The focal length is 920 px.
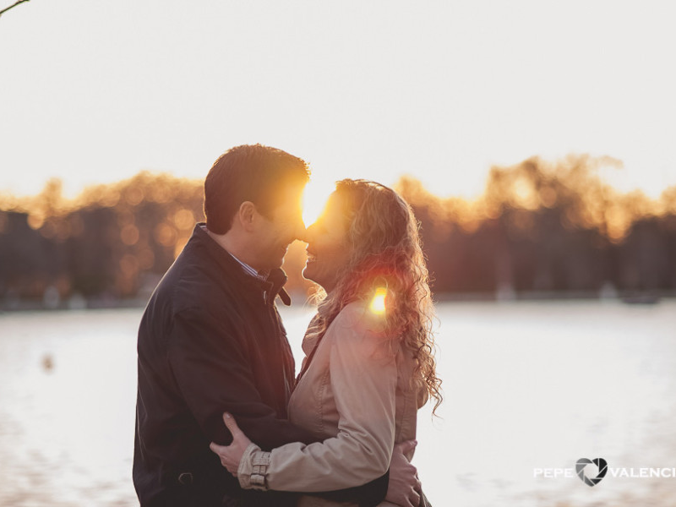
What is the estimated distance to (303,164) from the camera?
3.09 metres

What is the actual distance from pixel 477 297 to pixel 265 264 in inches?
2919

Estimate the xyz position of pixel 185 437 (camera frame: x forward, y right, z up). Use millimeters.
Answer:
(2925, -485, -585)

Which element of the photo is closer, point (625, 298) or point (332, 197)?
point (332, 197)

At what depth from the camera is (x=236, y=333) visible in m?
2.90

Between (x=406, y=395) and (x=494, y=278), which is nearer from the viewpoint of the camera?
(x=406, y=395)

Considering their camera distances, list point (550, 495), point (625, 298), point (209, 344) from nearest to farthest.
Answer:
1. point (209, 344)
2. point (550, 495)
3. point (625, 298)

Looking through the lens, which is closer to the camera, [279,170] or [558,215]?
[279,170]

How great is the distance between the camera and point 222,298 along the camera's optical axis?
9.52 ft

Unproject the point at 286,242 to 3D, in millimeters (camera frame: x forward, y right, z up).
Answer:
(3234, -180, 37)

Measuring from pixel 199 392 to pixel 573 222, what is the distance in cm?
7742

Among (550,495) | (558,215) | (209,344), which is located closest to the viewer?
(209,344)

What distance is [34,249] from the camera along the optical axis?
74.2 meters

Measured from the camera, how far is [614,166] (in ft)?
257

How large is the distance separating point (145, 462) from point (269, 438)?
0.49 meters

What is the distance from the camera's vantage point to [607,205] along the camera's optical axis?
7804 cm

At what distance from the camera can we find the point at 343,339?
2.92 m

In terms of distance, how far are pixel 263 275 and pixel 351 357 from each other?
20.4 inches

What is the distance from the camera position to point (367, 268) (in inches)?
122

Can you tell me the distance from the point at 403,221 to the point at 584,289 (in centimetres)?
7708

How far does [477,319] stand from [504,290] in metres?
32.7

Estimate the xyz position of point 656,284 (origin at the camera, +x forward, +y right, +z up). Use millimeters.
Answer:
(78576, 27289, -2646)

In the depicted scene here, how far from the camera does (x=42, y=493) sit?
8056mm
